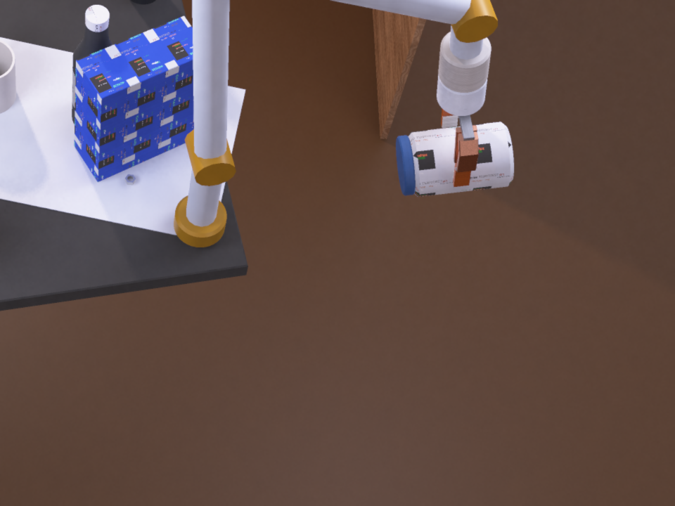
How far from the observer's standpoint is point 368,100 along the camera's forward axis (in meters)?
3.433

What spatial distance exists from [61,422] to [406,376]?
26.72 inches

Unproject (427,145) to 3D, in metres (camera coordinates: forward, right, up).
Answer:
(2.118, 0.121, 0.144)

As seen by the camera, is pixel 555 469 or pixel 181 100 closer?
pixel 181 100

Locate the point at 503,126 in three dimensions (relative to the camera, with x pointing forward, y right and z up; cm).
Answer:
(213.9, 22.5, 17.3)

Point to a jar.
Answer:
(437, 164)

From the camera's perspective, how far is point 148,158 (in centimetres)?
216.8

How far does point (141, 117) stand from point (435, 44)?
1.574 m

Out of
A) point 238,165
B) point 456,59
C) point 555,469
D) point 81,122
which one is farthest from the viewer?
point 238,165

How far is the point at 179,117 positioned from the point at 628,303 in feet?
4.748

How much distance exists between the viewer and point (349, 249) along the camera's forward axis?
3241mm

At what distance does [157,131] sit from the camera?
2121 mm

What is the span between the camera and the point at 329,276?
320.2 centimetres

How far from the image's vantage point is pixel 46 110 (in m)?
2.186

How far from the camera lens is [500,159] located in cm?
211.9

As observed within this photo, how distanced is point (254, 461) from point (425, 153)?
1.052m

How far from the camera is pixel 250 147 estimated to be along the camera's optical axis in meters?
3.325

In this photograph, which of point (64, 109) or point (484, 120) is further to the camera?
point (484, 120)
